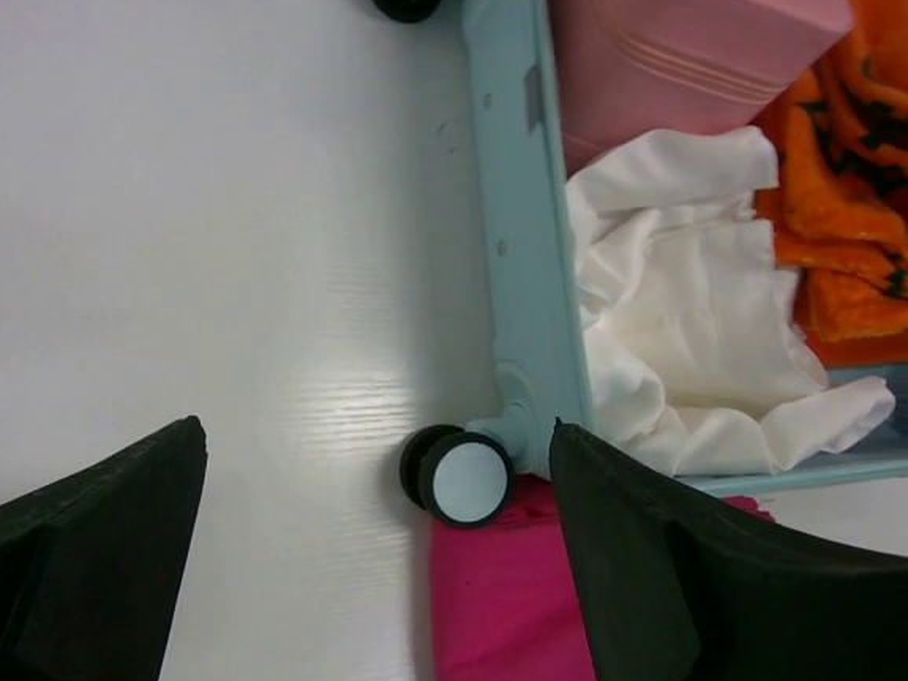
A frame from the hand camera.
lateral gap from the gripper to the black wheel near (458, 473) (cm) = right by 4
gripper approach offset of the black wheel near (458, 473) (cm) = 9
